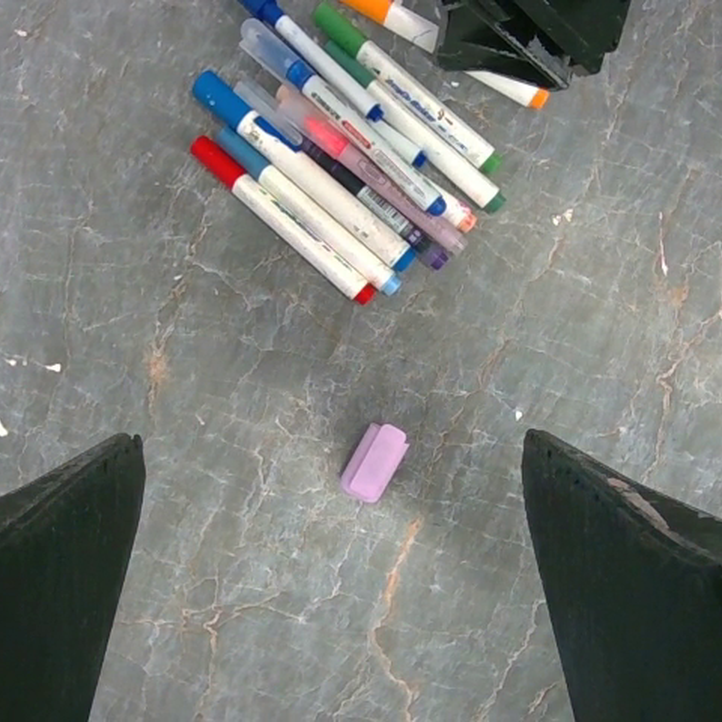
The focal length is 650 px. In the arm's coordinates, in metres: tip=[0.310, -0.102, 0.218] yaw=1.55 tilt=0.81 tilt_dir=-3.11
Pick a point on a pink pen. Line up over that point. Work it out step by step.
Pink pen: at (298, 112)
Where the gripper would land: (353, 369)
Gap right in the picture: about -0.027 m
Gap up in the picture: about 0.130 m
Picture right, in the arm's axes = (cos(yaw), sin(yaw)) = (cos(1.55), sin(1.55)) = (0.021, 1.000)
Picture up, in the arm's axes = (-sin(yaw), cos(yaw)) = (-1.000, 0.021)
Move = gap right * picture right + gap up * picture up = -0.027 * (0.021, 1.000) + 0.130 * (-1.000, 0.021) = (-0.131, -0.024) m
Goal = tip + move = (0.310, -0.102) + (-0.131, -0.024) = (0.179, -0.126) m
Distance to move = sqrt((-0.131)^2 + (-0.024)^2) = 0.133 m
Already lined up (within 0.02 m)? 0.133 >= 0.02, so no
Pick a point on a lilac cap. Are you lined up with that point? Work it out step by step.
Lilac cap: at (382, 447)
Where the gripper would land: (353, 369)
Gap right in the picture: about 0.016 m
Gap up in the picture: about -0.041 m
Picture right, in the arm's axes = (cos(yaw), sin(yaw)) = (cos(1.55), sin(1.55)) = (0.021, 1.000)
Picture up, in the arm's axes = (-sin(yaw), cos(yaw)) = (-1.000, 0.021)
Move = gap right * picture right + gap up * picture up = 0.016 * (0.021, 1.000) + (-0.041) * (-1.000, 0.021) = (0.041, 0.015) m
Goal = tip + move = (0.310, -0.102) + (0.041, 0.015) = (0.351, -0.087) m
Distance to move = sqrt(0.041^2 + 0.015^2) = 0.044 m
Lined up (within 0.02 m)? 0.044 >= 0.02, so no
